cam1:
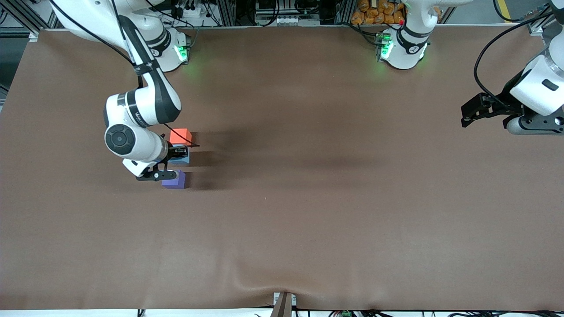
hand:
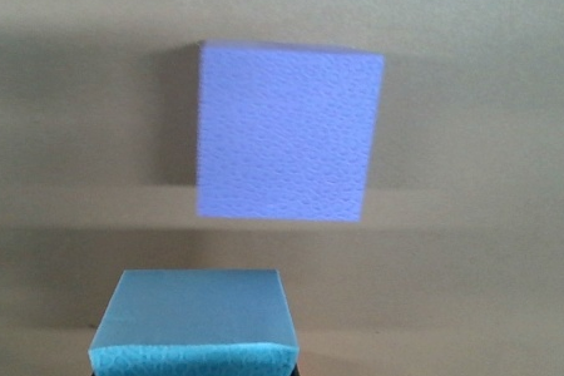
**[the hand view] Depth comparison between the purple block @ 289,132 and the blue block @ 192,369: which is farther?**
I'd go with the purple block.

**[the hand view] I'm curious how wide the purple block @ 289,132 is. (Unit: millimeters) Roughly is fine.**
58 mm, roughly.

